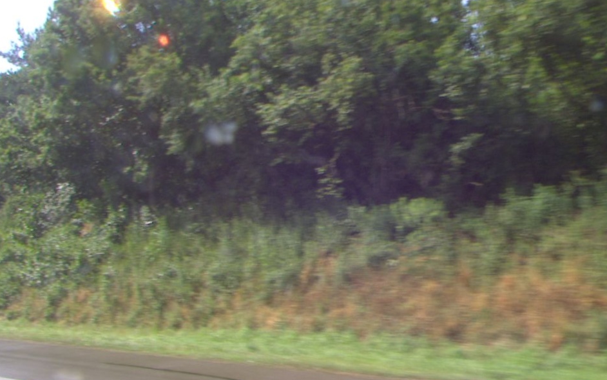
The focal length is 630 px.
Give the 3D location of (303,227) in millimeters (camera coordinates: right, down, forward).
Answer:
(14, 1008, 17684)

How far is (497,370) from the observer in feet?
29.2

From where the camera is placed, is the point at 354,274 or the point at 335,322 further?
the point at 354,274

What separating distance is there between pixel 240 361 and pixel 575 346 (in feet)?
18.4

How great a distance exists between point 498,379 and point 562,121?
8324mm

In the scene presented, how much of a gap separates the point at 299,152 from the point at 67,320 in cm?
823

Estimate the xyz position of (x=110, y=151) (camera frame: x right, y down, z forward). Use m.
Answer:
(-7.94, -1.45, 27.66)

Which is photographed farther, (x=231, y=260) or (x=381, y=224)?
(x=231, y=260)

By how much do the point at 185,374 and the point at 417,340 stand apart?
4.47m

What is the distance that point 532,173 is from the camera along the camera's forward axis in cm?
1634

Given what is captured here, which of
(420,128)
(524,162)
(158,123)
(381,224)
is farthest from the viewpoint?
(158,123)

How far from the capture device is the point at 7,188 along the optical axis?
31.8 metres

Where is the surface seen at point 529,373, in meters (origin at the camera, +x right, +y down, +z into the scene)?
(3.23, 2.51, 8.56)

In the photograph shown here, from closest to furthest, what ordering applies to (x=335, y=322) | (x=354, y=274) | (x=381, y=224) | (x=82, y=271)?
1. (x=335, y=322)
2. (x=354, y=274)
3. (x=381, y=224)
4. (x=82, y=271)

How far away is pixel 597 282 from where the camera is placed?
10.8 meters

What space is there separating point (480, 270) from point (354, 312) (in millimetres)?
2771

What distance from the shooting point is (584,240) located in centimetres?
1220

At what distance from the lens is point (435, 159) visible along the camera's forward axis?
769 inches

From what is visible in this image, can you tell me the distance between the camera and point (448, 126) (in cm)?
1878

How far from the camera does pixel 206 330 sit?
14.6m

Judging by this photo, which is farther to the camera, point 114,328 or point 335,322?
point 114,328

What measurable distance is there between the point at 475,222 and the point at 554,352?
5659mm

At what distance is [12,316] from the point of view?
20480 millimetres
